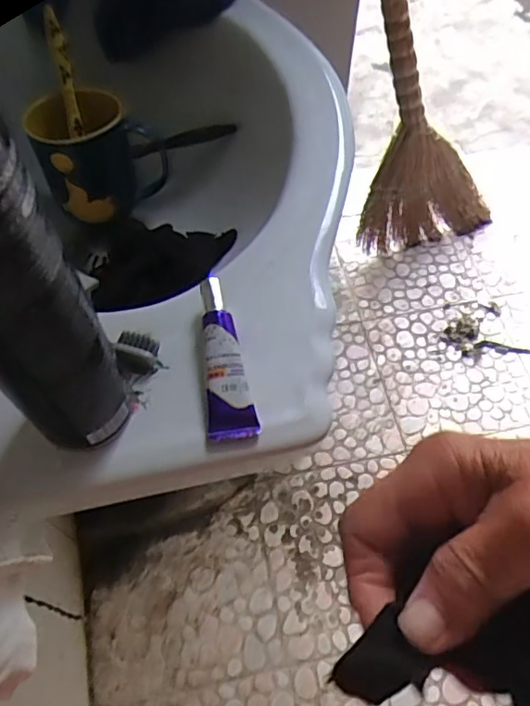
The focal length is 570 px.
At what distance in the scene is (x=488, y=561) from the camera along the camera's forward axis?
0.207m

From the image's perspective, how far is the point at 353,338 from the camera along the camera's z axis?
1.219 metres

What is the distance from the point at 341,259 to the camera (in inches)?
52.11

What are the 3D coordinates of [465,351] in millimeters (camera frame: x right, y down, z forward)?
(425, -3, 1208)

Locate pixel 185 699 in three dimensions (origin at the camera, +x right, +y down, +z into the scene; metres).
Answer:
(-0.122, 0.537, 0.897)

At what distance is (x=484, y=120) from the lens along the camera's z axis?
1.815 meters

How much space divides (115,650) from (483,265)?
108.8cm

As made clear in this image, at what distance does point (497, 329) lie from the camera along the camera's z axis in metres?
1.242

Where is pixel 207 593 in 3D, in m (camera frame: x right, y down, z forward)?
(-0.097, 0.404, 0.971)

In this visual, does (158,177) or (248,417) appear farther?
(158,177)

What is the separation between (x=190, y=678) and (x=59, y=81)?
2.775 ft

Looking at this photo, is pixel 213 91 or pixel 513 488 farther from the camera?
pixel 213 91

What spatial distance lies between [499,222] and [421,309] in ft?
1.137

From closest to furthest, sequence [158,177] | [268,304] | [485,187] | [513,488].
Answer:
[513,488], [268,304], [158,177], [485,187]

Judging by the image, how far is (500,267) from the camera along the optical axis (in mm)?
1320

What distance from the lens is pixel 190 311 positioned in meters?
0.352

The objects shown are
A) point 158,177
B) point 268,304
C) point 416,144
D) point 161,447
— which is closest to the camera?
point 161,447

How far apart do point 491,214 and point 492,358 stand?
404mm

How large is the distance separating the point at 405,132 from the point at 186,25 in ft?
2.119

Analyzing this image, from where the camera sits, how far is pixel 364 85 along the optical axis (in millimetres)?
1812

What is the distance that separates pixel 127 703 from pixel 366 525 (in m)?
0.852

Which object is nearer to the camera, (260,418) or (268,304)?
(260,418)

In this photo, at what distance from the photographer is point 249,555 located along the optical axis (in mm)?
1005
